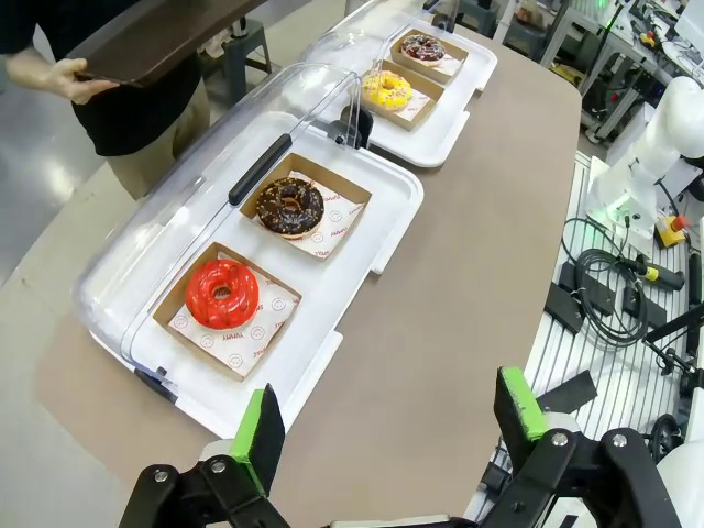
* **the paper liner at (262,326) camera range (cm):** 48.7
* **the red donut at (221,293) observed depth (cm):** 49.0
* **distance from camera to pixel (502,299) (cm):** 55.6
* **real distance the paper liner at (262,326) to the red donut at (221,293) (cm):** 6.8
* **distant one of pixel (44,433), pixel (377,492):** pixel (44,433)
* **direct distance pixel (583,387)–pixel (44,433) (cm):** 170.6
